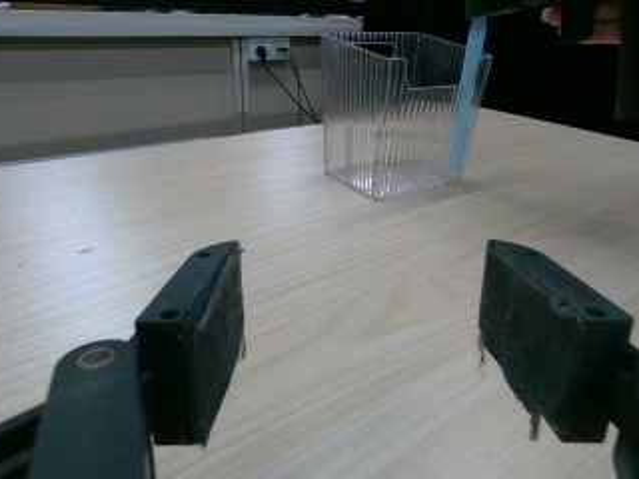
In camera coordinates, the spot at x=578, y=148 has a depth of 49.4 centimeters.
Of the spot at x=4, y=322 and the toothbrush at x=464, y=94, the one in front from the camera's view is the spot at x=4, y=322.
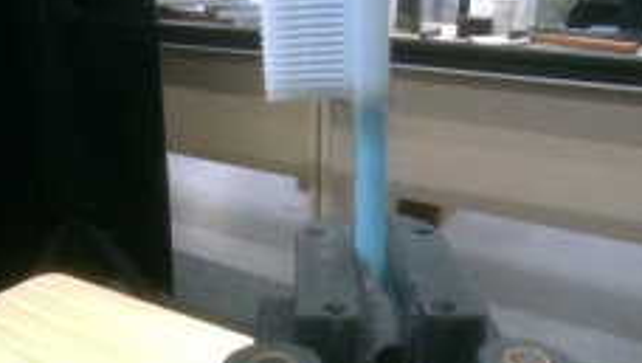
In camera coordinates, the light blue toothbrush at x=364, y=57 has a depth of 8.9 centimeters.
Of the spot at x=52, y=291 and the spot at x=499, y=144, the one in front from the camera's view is the spot at x=52, y=291.
